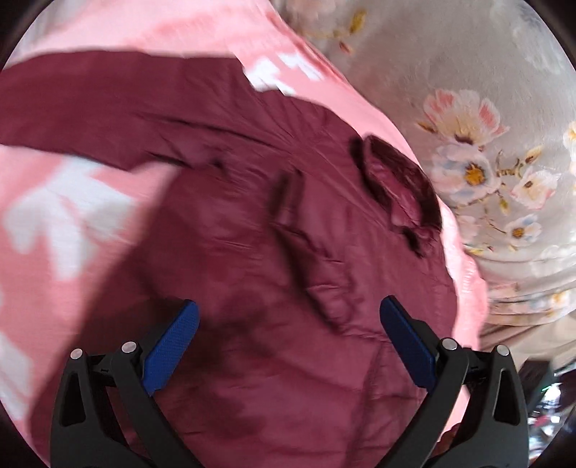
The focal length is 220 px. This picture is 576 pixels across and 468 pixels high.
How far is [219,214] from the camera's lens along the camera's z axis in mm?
157

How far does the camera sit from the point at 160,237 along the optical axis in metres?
0.126

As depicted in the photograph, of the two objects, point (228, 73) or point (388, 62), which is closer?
point (228, 73)

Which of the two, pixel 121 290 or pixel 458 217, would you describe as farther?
pixel 458 217

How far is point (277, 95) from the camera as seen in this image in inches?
10.35

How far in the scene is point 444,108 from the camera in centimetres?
34.1

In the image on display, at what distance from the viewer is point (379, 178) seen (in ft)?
1.164

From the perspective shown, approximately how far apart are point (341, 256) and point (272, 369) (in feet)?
0.389

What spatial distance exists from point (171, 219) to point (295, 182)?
125 mm

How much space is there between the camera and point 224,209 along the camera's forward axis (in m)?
0.162

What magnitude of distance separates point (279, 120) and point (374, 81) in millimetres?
330

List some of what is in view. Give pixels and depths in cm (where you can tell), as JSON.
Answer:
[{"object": "grey floral cloth", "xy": [486, 125]}, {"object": "maroon quilted jacket", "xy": [252, 223], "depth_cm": 17.1}, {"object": "pink blanket", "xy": [65, 201]}, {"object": "collar", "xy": [396, 180], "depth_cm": 37.4}]

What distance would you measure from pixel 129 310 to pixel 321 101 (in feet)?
1.306

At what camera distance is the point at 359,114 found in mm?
390

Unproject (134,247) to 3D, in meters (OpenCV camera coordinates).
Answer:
(-0.100, 0.008, 0.121)

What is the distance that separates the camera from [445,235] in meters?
0.520

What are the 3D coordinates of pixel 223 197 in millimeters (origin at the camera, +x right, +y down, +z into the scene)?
(-49, -29, 165)

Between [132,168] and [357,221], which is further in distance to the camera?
[357,221]
